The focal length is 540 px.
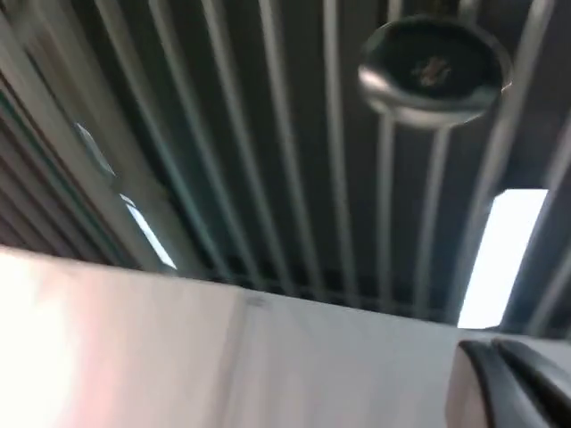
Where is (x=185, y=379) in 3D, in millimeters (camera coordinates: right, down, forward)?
(-161, 244, 886)

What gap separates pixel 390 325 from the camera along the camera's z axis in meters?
0.909

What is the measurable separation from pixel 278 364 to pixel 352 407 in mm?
134

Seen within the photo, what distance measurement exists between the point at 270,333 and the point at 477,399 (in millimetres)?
826

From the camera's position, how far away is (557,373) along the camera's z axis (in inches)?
3.98

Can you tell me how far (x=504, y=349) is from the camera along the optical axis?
112 mm

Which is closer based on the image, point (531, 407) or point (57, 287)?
point (531, 407)

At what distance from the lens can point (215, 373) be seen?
885 millimetres

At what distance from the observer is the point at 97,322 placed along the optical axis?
94.5 cm

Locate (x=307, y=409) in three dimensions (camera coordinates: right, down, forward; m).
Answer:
(0.036, 0.284, 0.858)

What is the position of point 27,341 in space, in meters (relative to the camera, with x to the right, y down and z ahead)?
(-0.442, 0.194, 0.943)

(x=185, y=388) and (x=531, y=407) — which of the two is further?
(x=185, y=388)

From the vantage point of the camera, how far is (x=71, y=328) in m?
0.945

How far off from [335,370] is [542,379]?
31.96 inches

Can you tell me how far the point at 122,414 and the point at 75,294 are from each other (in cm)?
23.2

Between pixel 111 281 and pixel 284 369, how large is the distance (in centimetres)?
34.6

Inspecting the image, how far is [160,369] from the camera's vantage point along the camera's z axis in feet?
2.943

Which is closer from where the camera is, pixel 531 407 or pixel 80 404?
pixel 531 407

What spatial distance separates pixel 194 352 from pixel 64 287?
276 mm

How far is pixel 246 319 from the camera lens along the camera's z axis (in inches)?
36.44

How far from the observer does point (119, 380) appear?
89.8 cm
